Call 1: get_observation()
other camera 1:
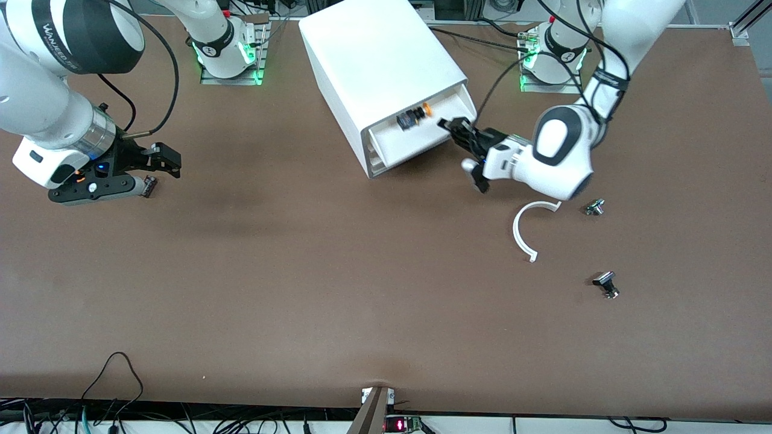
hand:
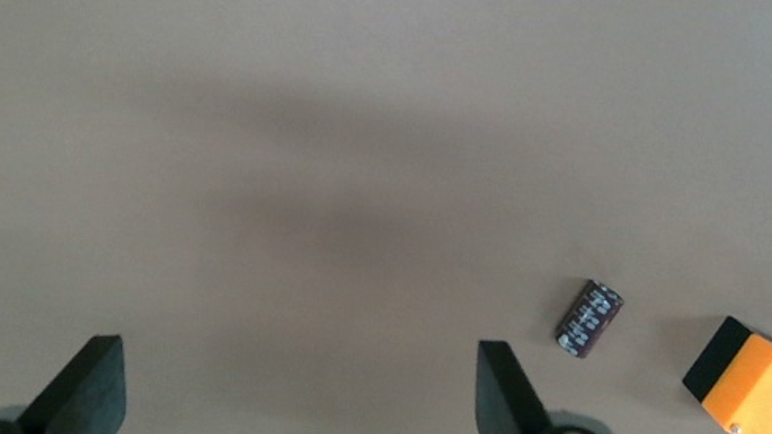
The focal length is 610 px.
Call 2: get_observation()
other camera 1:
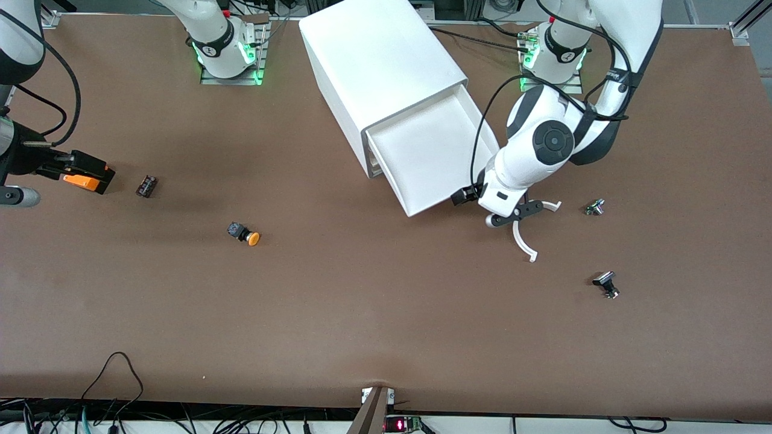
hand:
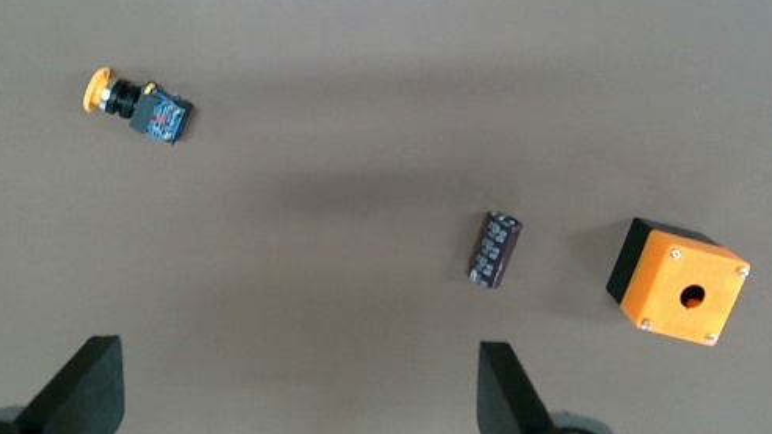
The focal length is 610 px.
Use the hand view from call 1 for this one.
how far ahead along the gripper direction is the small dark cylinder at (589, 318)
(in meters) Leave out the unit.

0.327

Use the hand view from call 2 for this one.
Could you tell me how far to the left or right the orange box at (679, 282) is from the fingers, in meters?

right: 0.286

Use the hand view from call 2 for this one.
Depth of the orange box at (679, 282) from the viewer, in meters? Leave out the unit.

0.490

